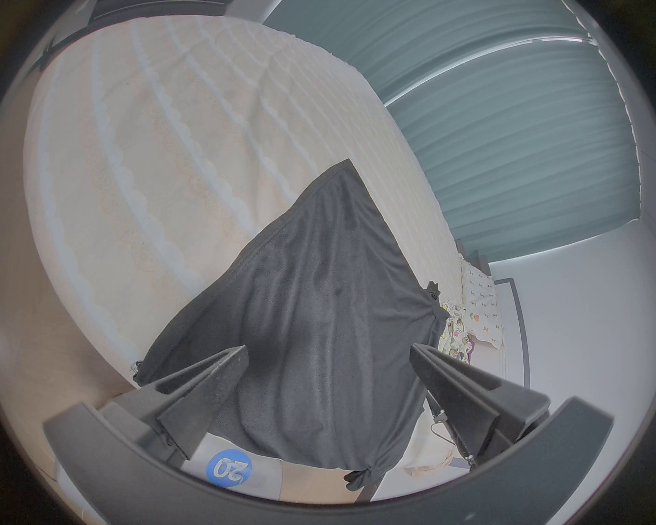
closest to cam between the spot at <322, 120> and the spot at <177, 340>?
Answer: The nearer one is the spot at <177, 340>.
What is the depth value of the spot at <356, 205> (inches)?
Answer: 11.9 in, roughly.
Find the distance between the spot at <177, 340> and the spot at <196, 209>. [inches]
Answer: Roughly 4.4 in.
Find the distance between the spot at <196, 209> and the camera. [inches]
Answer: Around 5.3 in.
